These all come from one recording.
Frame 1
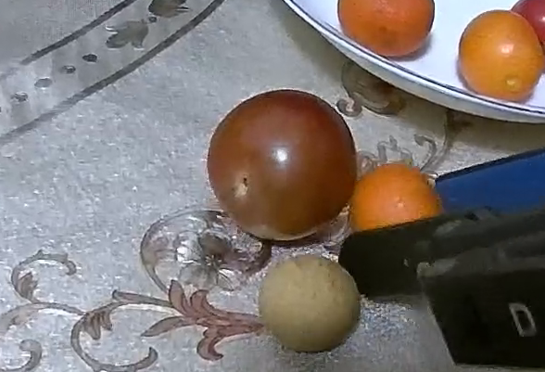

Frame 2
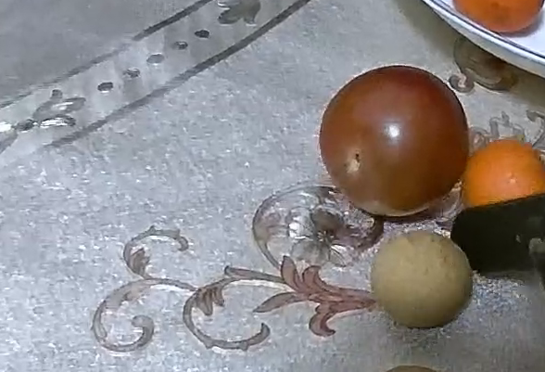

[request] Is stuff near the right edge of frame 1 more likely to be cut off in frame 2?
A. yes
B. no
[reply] A. yes
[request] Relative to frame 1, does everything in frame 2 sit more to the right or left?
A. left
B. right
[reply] B. right
